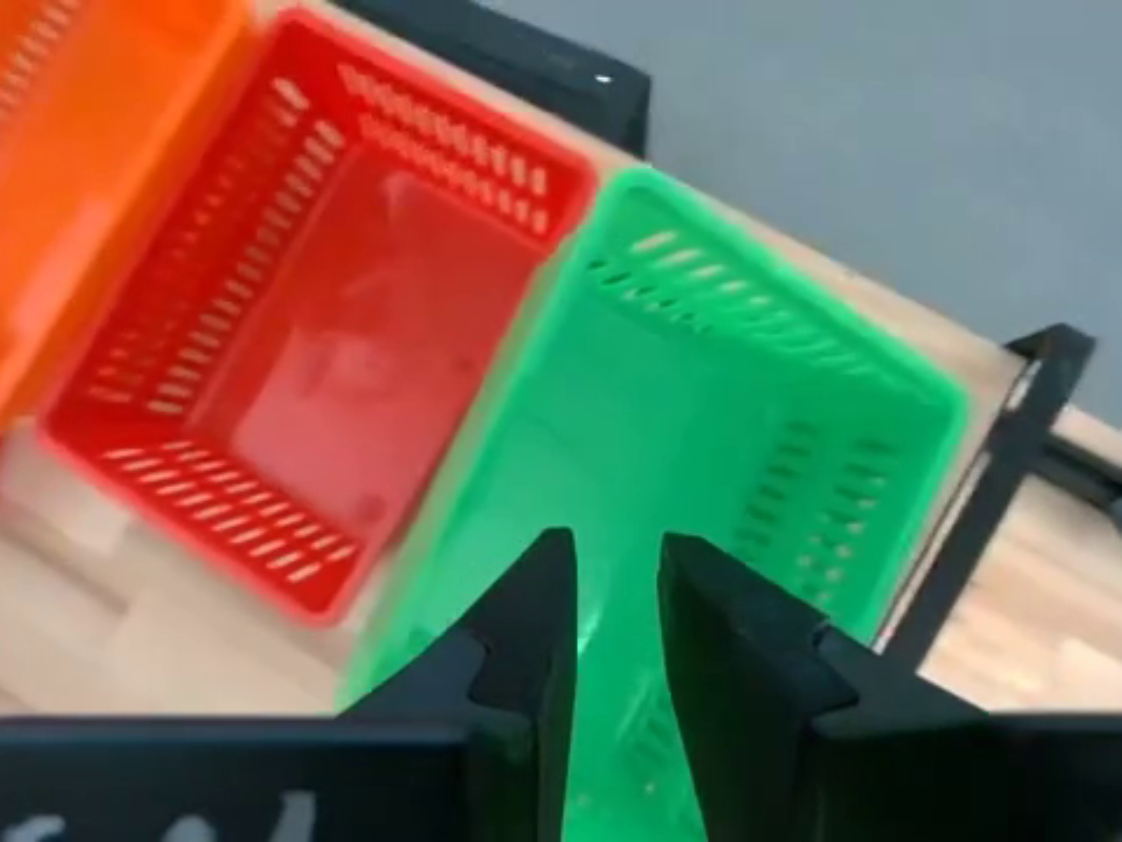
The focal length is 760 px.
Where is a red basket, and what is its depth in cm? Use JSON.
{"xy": [269, 389], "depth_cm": 28.3}
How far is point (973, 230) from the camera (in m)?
0.967
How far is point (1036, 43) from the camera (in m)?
0.988
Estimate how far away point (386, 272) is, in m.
0.286
